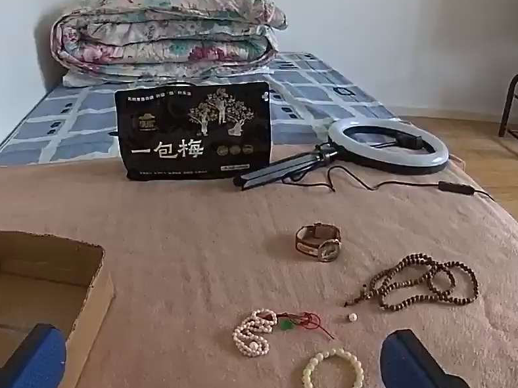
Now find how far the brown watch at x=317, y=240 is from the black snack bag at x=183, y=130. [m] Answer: Looks like 0.263 m.
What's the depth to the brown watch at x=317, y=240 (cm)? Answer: It's roughly 51.9 cm from the lens.
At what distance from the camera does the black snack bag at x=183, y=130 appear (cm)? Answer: The depth is 61.3 cm.
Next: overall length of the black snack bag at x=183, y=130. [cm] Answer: Maybe 23.7 cm.
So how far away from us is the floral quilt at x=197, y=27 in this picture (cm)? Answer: I'd estimate 116.3 cm.
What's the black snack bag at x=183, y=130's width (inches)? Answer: About 5.9 in.
